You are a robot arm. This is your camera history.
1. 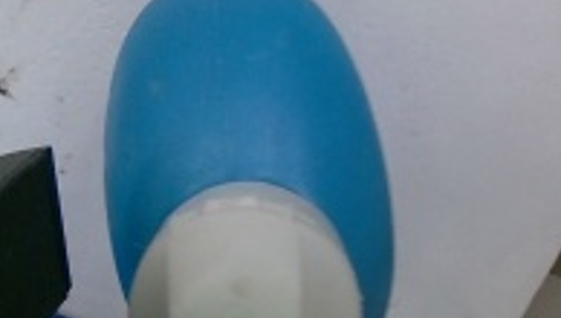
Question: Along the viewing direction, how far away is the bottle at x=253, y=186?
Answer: 95mm

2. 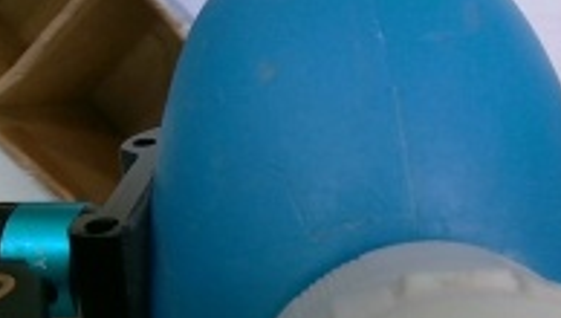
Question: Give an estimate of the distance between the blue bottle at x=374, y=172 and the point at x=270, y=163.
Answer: 13mm

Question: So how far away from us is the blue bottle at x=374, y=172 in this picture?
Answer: 76mm

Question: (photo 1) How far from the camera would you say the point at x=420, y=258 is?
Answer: 286mm

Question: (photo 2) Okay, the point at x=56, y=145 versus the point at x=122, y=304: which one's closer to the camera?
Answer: the point at x=122, y=304

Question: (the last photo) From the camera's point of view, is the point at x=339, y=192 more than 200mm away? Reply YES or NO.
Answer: NO

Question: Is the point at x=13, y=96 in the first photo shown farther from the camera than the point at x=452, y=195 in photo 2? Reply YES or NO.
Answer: YES

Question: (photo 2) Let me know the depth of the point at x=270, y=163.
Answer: 79mm

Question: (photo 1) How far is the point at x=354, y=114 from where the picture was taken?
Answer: 112mm

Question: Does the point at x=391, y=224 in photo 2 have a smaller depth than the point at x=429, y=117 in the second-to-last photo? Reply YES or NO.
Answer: YES

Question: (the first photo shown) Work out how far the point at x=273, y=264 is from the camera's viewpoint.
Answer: 82mm

